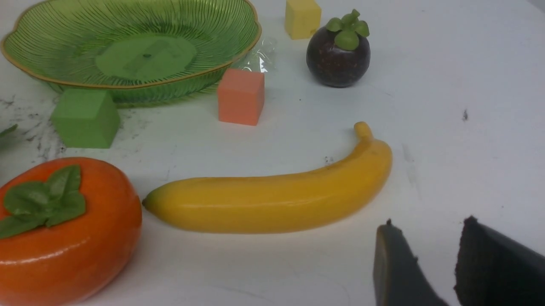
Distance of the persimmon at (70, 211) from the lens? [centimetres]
Around 20.3 cm.

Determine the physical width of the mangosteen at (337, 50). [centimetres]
Around 6.8 cm.

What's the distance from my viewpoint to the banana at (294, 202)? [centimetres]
Around 25.5 cm.

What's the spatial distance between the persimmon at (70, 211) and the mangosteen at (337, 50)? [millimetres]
Around 270 mm.

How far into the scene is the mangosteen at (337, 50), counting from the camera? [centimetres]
Around 37.2 cm.

